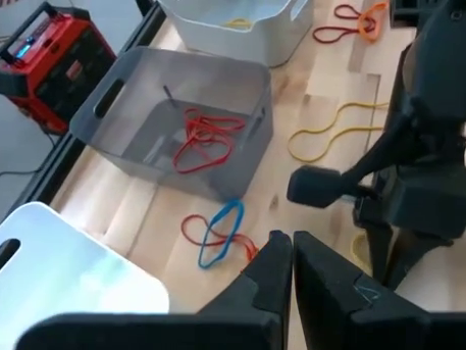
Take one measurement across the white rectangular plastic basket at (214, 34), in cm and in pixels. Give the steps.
True size ≈ 18.2 cm
Edges: (178, 33), (306, 33)
Size in pixels = 306 − 178 = 128 px
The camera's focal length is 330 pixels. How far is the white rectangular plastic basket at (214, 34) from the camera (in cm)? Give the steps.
Distance from the camera = focal length × true size ÷ size in pixels = 330 × 18.2 ÷ 128 = 46.9 cm
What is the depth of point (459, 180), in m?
0.20
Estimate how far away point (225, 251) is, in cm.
33.3
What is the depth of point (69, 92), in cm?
156.1
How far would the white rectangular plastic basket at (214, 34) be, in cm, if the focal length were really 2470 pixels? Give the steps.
Distance from the camera = focal length × true size ÷ size in pixels = 2470 × 18.2 ÷ 128 = 351.2 cm
